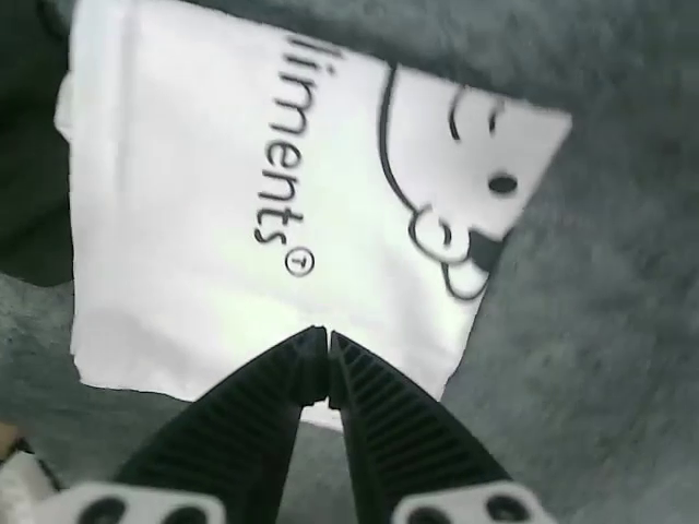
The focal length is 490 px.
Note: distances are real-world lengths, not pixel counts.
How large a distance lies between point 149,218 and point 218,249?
0.102ft

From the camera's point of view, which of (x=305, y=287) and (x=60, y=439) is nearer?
(x=305, y=287)

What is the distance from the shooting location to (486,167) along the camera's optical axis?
0.646ft

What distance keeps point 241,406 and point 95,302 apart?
0.515 ft

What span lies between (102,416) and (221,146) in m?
0.154

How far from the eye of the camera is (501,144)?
0.638 feet

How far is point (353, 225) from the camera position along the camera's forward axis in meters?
0.207

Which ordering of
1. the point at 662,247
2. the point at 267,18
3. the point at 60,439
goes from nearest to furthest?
1. the point at 267,18
2. the point at 662,247
3. the point at 60,439

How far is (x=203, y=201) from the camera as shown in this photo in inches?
8.08

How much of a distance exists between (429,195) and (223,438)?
5.37 inches

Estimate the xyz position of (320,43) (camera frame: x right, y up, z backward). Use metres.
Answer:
(-0.015, 0.081, -0.183)

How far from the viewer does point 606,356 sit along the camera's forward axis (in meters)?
0.233

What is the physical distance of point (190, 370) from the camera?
0.779 feet

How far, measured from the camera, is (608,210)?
0.676 ft

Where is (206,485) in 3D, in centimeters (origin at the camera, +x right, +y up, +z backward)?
(-2.5, -3.6, -8.0)

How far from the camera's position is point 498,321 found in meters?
0.227

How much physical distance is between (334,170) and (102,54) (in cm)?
9.7

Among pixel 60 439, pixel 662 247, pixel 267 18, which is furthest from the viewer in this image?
pixel 60 439

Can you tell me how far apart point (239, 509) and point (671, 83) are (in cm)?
20.6

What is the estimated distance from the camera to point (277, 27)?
7.18 inches

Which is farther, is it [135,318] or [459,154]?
[135,318]

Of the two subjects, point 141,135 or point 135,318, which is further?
point 135,318

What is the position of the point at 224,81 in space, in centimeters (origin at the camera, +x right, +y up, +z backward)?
(-5.2, 6.9, -18.8)
